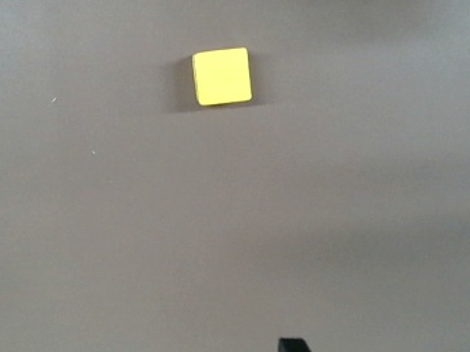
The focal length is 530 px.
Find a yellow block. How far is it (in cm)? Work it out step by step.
Pixel: (221, 71)
Edges: (194, 79), (248, 74)
Size in the image = sqrt((248 - 194)**2 + (79 - 74)**2) = 54 px
Real size ~ 5.0 cm
Distance = focal length * real size / size in the image = 530 * 5.0 / 54 = 49.1 cm
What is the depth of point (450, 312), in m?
0.581
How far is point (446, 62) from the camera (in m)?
0.532
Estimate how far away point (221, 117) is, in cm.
54.8
